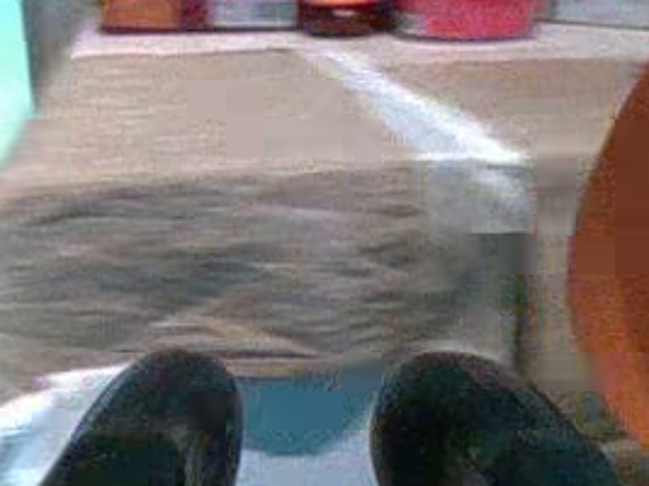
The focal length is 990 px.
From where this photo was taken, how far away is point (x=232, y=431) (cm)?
The camera is 9.9 cm from point (x=232, y=431).

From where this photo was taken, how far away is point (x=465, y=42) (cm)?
The camera is 71.2 cm from point (x=465, y=42).

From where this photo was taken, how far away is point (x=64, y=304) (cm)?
The camera is 38.3 cm from point (x=64, y=304).

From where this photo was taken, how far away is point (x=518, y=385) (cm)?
The camera is 8.8 cm from point (x=518, y=385).

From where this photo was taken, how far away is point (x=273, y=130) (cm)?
The camera is 44.7 cm from point (x=273, y=130).

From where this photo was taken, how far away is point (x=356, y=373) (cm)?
The camera is 41.9 cm from point (x=356, y=373).

